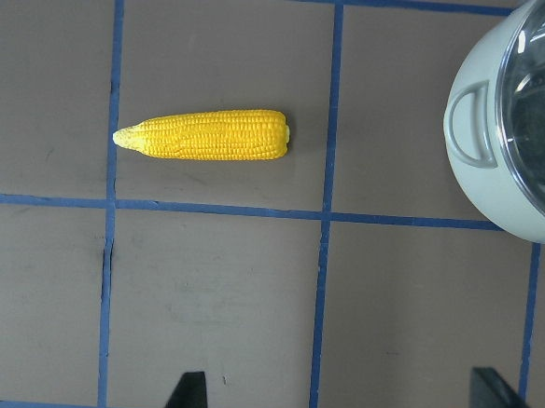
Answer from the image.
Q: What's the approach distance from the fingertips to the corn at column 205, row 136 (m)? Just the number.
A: 0.286
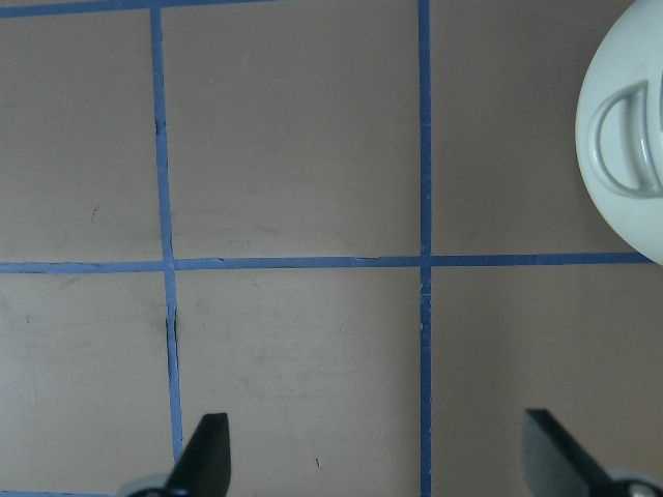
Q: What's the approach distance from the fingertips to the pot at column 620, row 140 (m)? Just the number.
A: 0.160
